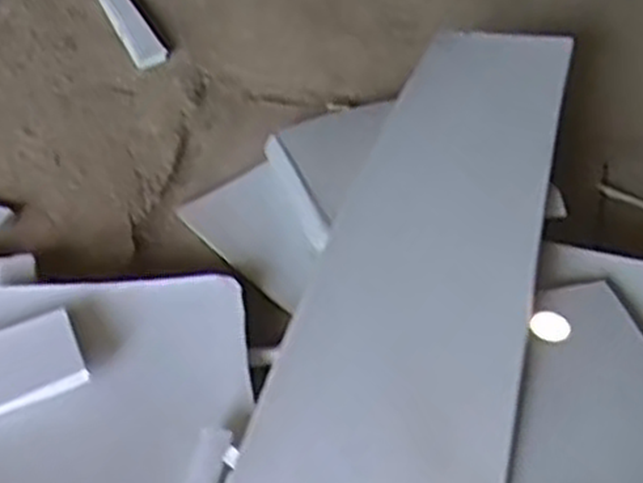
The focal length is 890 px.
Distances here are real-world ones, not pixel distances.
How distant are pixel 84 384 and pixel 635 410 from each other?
0.400m

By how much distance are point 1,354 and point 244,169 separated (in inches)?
12.61

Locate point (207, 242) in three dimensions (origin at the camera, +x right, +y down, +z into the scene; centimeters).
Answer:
(-10.7, 0.1, 83.3)

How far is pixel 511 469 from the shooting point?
56.8cm

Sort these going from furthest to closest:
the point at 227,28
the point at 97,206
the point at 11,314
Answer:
the point at 227,28
the point at 97,206
the point at 11,314

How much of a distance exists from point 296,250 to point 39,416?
0.246 meters

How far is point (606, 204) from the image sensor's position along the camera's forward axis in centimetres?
88.8

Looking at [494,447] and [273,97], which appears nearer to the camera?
[494,447]

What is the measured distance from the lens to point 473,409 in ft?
1.954

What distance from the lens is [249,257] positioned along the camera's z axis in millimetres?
801

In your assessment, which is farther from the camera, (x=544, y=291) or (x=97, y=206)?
(x=97, y=206)

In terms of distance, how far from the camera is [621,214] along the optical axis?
881 mm

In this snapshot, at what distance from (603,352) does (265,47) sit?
0.580 metres

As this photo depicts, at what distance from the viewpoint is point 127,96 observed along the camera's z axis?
988 mm

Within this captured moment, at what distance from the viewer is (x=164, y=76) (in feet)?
3.287

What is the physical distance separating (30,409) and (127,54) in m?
0.500

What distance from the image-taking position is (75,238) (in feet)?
2.775

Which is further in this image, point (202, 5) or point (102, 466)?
point (202, 5)

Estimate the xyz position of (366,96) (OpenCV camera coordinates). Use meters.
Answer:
(0.049, -0.160, 0.974)

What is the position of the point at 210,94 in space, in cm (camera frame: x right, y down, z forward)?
(-12.5, -16.5, 99.4)

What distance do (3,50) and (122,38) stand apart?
5.68 inches

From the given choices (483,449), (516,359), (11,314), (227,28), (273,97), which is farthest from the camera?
(227,28)

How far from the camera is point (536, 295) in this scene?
67.6cm
